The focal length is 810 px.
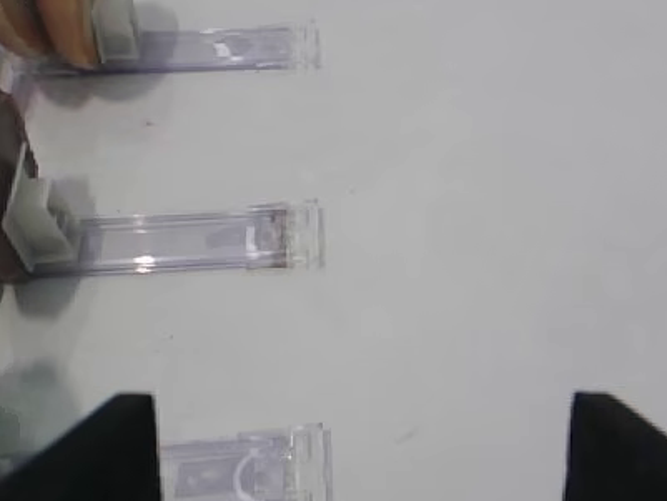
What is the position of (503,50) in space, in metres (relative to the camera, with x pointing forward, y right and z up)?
(0.471, 0.098, 0.115)

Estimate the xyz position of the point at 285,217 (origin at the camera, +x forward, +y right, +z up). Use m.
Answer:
(0.388, -0.023, 0.016)

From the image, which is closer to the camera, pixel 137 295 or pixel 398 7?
pixel 137 295

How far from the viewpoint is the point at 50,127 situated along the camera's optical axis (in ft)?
1.389

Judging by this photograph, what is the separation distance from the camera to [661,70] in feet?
1.511

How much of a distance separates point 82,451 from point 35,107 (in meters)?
0.371

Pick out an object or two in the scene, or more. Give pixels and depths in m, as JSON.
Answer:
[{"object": "bare desk", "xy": [526, 153], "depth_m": 0.417}]

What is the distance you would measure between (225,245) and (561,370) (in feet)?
0.523

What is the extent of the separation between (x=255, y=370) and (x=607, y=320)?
0.506ft

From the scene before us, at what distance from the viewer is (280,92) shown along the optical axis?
44.7cm

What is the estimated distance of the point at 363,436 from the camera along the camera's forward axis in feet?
1.024

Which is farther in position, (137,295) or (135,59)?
(135,59)

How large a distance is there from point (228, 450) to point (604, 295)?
178 mm

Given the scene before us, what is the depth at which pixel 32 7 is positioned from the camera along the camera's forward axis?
39.2 cm

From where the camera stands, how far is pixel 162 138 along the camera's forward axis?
42.2 centimetres

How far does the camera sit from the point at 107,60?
1.452 feet

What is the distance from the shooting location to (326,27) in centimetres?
48.2

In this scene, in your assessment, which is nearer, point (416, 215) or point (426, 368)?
point (426, 368)
